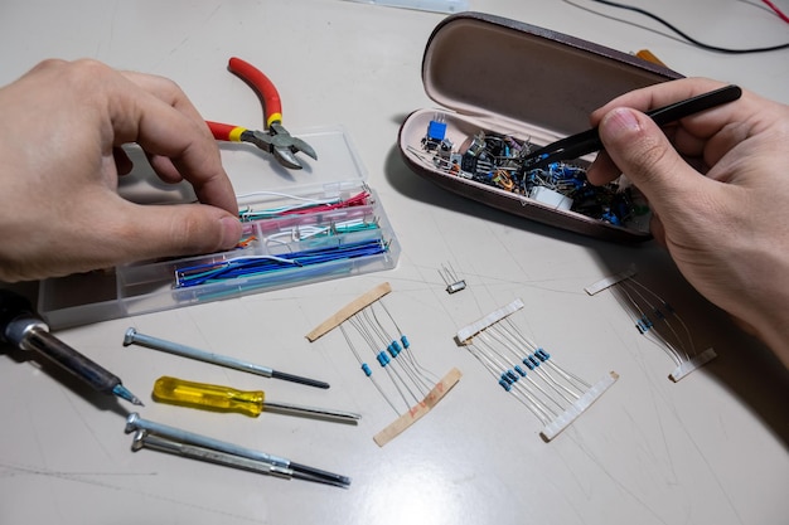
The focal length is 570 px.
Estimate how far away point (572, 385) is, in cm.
26.9
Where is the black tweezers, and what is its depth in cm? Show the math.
Pixel: (656, 115)
Endpoints: (524, 163), (741, 90)
Size in the image = sqrt((741 - 524)^2 + (163 - 90)^2) = 229 px
True size ≈ 12.0 cm
Distance = focal length * true size / size in the image = 570 * 12.0 / 229 = 29.9 cm
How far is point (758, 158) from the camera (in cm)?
27.1
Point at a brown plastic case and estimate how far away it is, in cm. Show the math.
Pixel: (519, 101)
Endpoints: (424, 71), (645, 219)
Size in the image = sqrt((645 - 424)^2 + (219 - 71)^2) = 266 px
True size ≈ 14.9 cm
Distance = focal length * true size / size in the image = 570 * 14.9 / 266 = 31.9 cm
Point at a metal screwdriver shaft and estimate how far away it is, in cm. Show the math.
Pixel: (227, 447)
Endpoints: (126, 419), (348, 480)
Size in the image = sqrt((348 - 126)^2 + (480 - 419)^2) = 230 px
True size ≈ 9.3 cm
Distance = focal length * true size / size in the image = 570 * 9.3 / 230 = 23.0 cm
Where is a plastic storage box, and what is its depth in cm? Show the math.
Pixel: (265, 248)
Endpoints: (43, 316), (373, 193)
Size in the image = sqrt((373 - 43)^2 + (316 - 193)^2) = 352 px
True size ≈ 18.0 cm
Distance = focal length * true size / size in the image = 570 * 18.0 / 352 = 29.1 cm
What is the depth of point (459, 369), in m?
0.265
